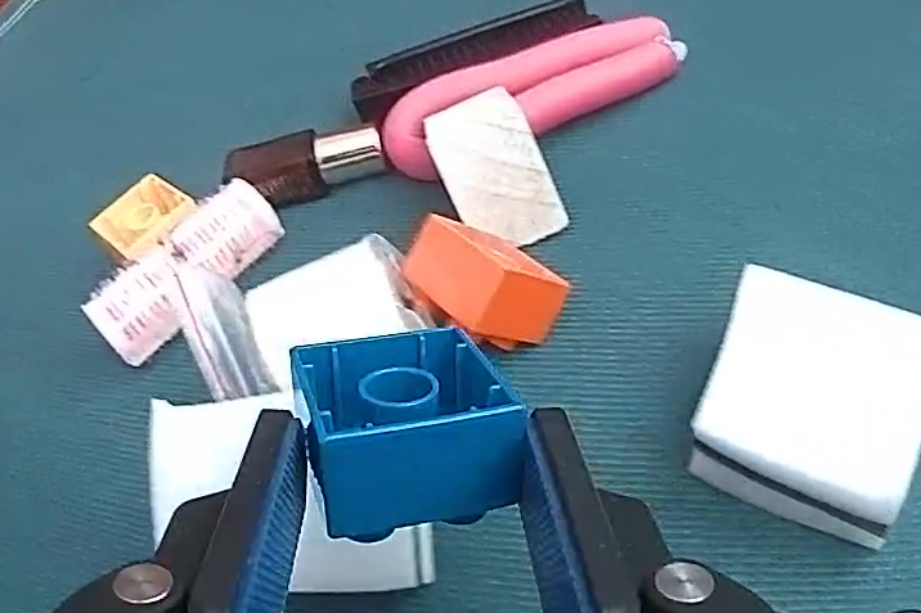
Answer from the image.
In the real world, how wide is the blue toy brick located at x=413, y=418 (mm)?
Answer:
31mm.
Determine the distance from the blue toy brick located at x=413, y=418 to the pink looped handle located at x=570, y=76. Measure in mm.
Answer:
183mm.
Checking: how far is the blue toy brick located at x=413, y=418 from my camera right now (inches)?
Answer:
4.5in.
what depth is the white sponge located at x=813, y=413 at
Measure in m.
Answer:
0.147m.
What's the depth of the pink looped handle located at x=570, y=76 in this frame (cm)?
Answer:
26.8cm.
